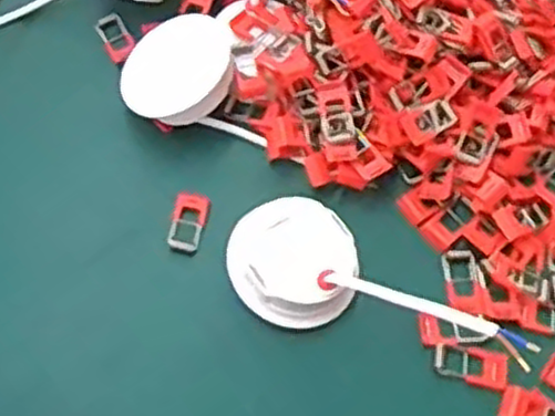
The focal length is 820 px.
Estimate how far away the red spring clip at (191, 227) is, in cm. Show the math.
Opposite edges: (195, 193), (179, 253)
Real span: about 3.6 cm
Span in the image = sqrt((195 - 179)^2 + (253 - 193)^2) = 62 px
Depth = focal length * real span / span in the image = 820 * 3.6 / 62 = 47.6 cm
